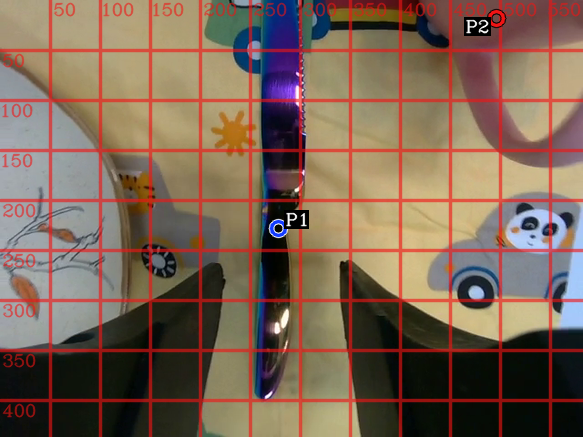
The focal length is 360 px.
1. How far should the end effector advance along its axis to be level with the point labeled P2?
Approximately 1.4 inches
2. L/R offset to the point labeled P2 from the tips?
2.7 inches to the right
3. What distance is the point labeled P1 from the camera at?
Approximately 6.4 inches
